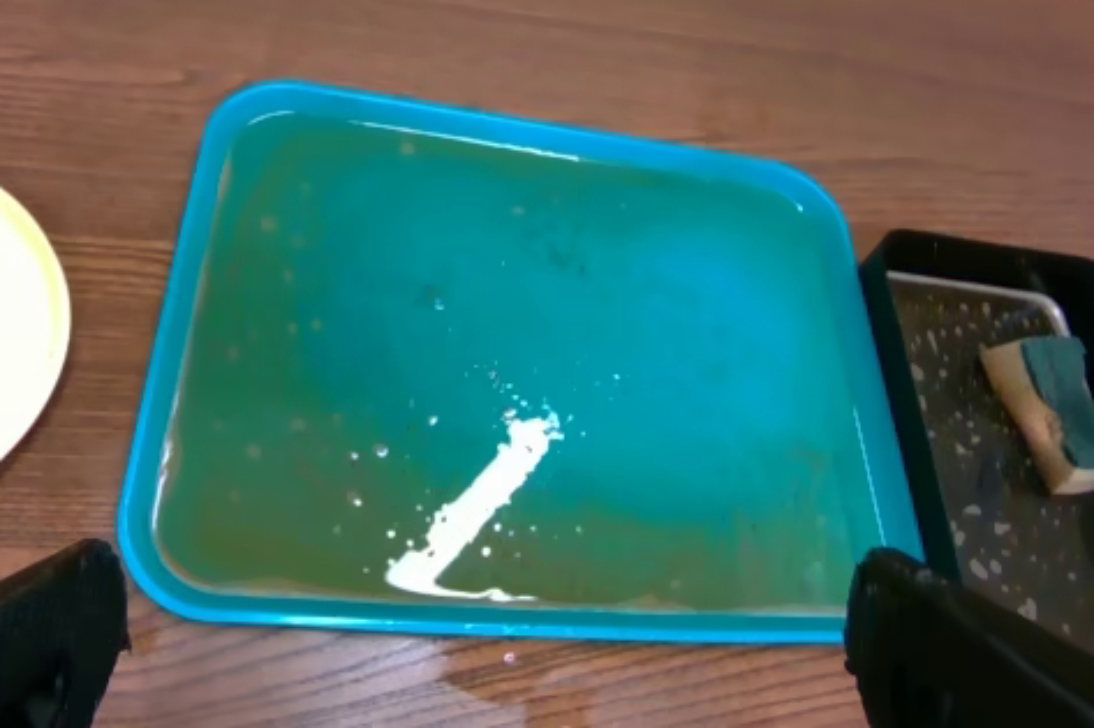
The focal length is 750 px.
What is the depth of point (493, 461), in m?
0.389
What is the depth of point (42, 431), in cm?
34.9
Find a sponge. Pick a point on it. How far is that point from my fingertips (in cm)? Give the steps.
Where the fingertips would meet: at (478, 580), depth ≈ 9.5 cm
Sponge: at (1035, 366), depth ≈ 46.6 cm
Ahead = object depth − fingertip depth = 46.6 − 9.5 = 37.1 cm
Right of the fingertips ≈ 34.5 cm
Down from the fingertips ≈ -0.1 cm
Total distance = √(ahead² + right² + down²) = √(37.1² + 34.5² + (-0.1)²) = 50.7 cm
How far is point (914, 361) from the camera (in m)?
0.481
